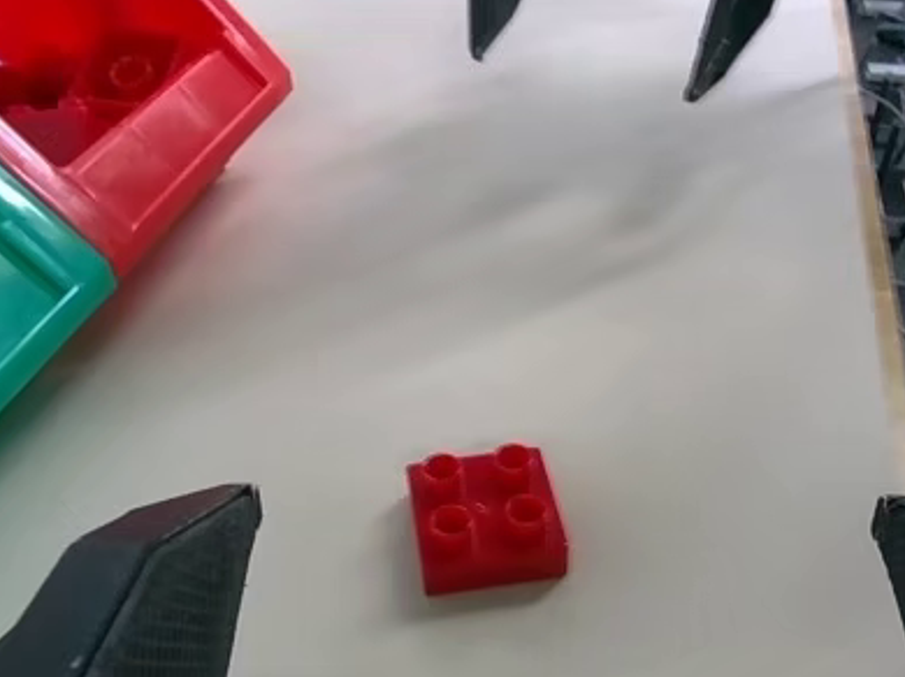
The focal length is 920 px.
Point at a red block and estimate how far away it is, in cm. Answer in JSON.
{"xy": [486, 513], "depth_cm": 20.0}
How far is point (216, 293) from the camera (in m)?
0.276
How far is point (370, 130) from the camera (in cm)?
34.5
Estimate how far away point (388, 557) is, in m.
0.202
